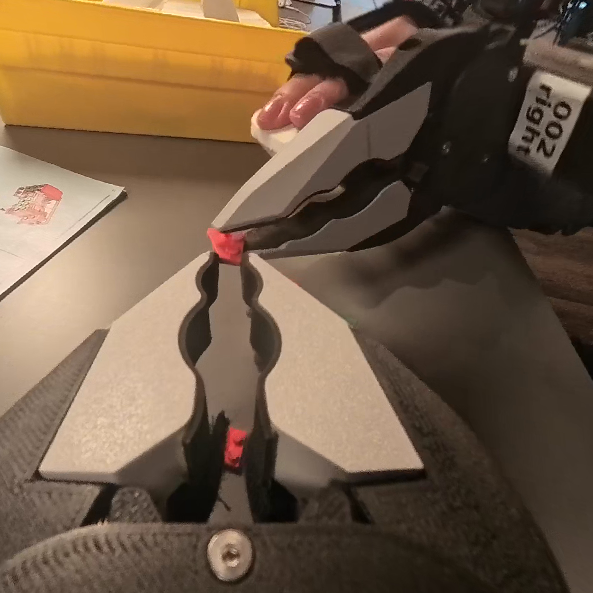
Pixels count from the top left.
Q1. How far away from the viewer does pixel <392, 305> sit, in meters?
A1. 0.268 m

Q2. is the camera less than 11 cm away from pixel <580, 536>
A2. No

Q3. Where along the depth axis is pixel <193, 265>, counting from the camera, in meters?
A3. 0.118 m

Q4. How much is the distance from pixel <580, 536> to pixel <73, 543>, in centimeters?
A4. 22.5 cm

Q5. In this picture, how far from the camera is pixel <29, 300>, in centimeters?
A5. 18.8 cm

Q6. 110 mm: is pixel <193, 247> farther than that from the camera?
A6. Yes

